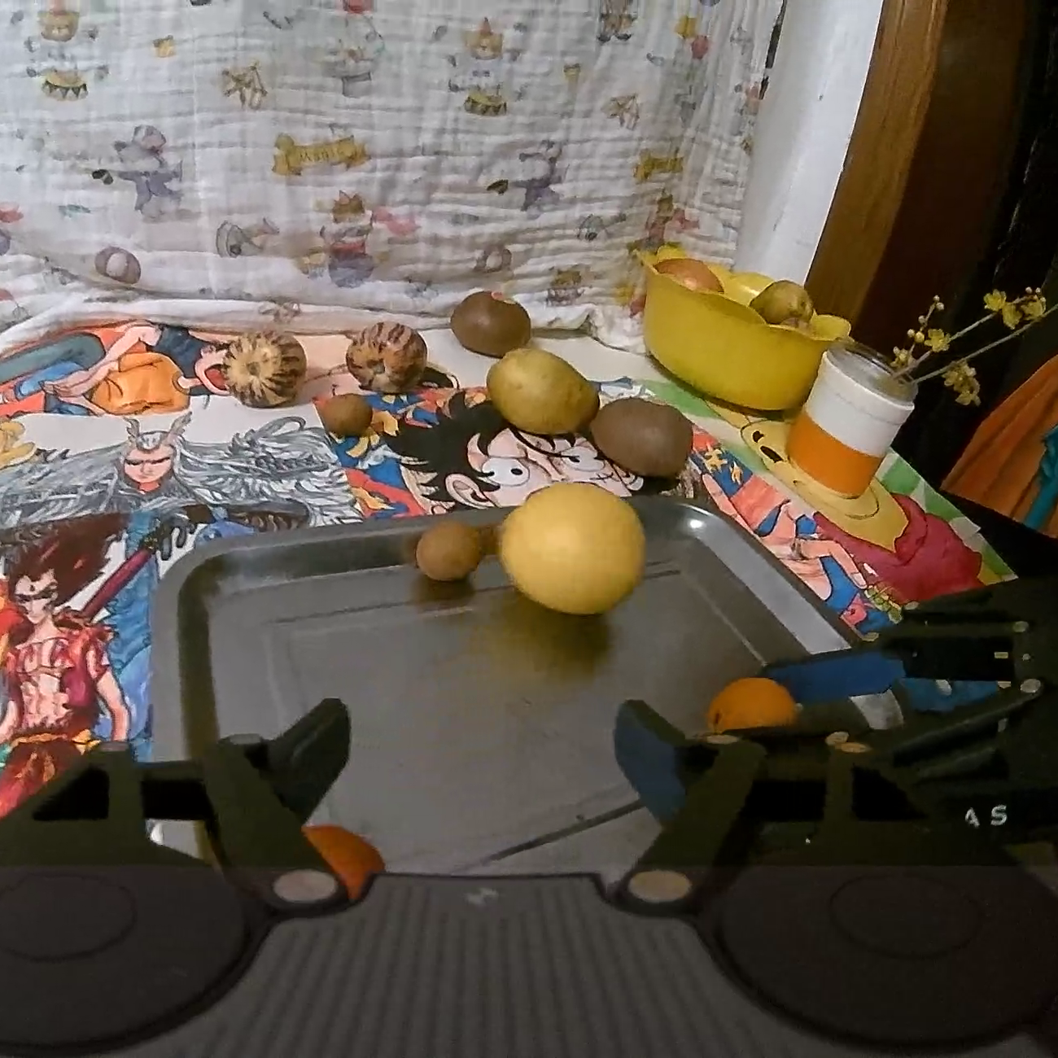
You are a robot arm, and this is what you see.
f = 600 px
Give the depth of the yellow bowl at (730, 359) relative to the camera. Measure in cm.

~44.7 centimetres

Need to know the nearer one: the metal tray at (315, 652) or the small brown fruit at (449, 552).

the metal tray

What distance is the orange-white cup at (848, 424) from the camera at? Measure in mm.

~382 millimetres

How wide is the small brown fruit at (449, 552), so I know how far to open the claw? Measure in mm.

~30 millimetres

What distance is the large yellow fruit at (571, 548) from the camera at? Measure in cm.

~23.3 centimetres

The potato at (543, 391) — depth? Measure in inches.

~14.2 inches

